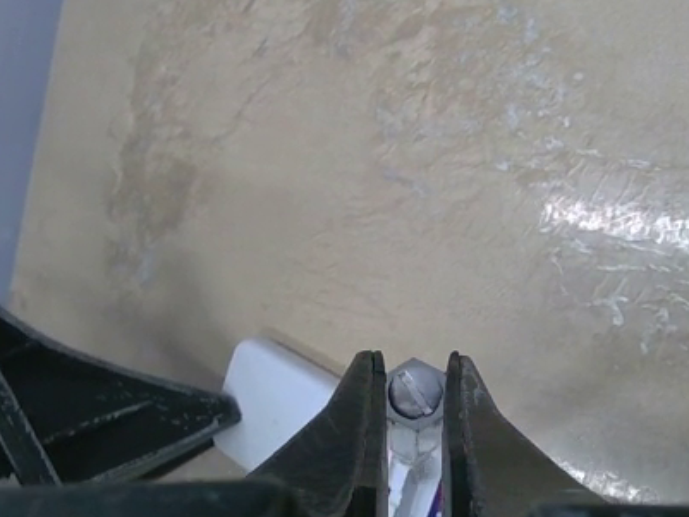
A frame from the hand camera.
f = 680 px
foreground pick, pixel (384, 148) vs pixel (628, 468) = pixel (628, 468)
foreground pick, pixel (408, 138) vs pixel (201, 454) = pixel (408, 138)
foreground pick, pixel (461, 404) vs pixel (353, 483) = pixel (353, 483)
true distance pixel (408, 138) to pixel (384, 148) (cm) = 1.2
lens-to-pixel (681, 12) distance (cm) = 20.9
